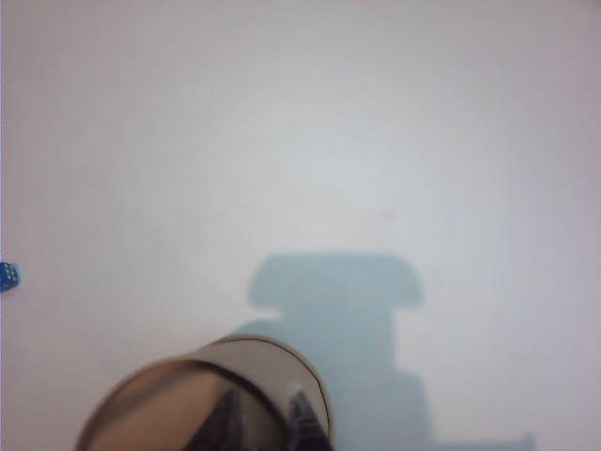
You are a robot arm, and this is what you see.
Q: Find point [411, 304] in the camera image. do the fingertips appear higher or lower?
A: lower
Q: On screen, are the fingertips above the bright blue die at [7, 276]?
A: no
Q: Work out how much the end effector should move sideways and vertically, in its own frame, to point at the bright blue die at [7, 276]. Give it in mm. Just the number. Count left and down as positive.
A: (142, 52)
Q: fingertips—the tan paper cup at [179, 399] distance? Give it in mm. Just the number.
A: 24
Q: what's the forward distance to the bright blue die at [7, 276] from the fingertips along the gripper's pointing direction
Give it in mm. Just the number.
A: 103
